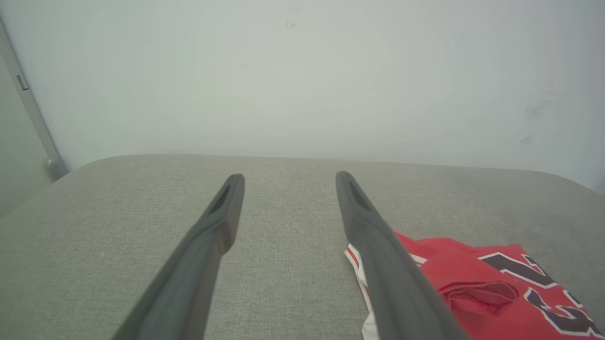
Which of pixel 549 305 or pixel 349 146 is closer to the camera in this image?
pixel 549 305

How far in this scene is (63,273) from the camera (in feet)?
0.734

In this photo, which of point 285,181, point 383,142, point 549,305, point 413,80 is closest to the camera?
point 549,305

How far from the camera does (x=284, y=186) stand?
38.4cm

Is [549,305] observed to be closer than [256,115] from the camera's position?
Yes

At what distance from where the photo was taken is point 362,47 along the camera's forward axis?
55.5 centimetres

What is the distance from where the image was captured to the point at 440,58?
0.572 metres

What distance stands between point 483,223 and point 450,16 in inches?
19.06

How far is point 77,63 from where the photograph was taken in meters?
0.550

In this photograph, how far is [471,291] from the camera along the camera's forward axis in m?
0.159

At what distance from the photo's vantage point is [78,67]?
21.80 inches

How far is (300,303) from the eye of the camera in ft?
0.709

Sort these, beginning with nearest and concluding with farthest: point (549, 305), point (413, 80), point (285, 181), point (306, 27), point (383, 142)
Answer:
point (549, 305)
point (285, 181)
point (306, 27)
point (413, 80)
point (383, 142)

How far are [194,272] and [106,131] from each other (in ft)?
2.559

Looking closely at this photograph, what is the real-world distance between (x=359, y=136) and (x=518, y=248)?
0.449 metres

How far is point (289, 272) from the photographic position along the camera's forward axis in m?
0.243

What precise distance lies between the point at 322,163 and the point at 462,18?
48.5 cm

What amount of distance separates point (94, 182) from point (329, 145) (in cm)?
52.4

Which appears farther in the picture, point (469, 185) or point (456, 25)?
point (456, 25)

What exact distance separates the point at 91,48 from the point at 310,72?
526 mm

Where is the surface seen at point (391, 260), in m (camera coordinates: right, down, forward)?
(0.026, 0.028, 0.065)

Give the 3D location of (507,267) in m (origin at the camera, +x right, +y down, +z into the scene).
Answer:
(0.218, 0.112, 0.234)

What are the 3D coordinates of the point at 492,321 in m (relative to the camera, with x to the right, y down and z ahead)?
(0.157, 0.130, 0.180)
